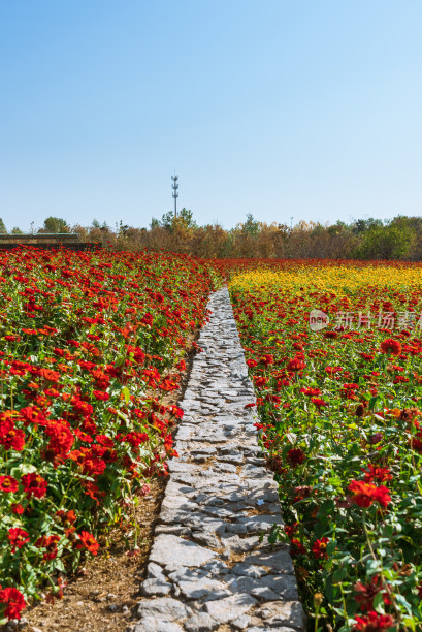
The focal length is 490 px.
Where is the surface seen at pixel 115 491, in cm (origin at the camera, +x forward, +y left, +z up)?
(301, 59, -108)

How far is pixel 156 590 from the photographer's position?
8.68 ft

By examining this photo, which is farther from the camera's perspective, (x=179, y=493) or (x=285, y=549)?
(x=179, y=493)

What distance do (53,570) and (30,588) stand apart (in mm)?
252

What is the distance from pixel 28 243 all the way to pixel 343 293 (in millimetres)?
12721

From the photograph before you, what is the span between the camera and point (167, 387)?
378cm

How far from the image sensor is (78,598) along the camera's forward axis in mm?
2610

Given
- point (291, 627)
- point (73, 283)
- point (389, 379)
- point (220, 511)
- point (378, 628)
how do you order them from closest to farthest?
point (378, 628)
point (291, 627)
point (220, 511)
point (389, 379)
point (73, 283)

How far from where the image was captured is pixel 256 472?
401 centimetres

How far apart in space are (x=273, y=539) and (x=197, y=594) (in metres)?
0.60

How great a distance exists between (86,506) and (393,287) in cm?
1293

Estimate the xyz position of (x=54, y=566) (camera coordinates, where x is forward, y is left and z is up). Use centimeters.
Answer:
(259, 84, -134)

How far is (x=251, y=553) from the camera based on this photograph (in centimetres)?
299

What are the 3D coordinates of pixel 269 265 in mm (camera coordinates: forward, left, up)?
(21838, -2595, 2210)

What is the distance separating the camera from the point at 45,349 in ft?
14.3

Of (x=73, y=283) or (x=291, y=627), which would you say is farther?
(x=73, y=283)

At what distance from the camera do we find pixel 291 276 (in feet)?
56.7

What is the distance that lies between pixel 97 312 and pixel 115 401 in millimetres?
2127

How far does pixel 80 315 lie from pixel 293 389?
2448 mm

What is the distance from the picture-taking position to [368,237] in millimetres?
29795

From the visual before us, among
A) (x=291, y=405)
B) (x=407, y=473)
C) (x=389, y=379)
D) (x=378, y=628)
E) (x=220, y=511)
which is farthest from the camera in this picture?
(x=389, y=379)

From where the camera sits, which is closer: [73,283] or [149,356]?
[149,356]

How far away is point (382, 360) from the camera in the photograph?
6.01 meters
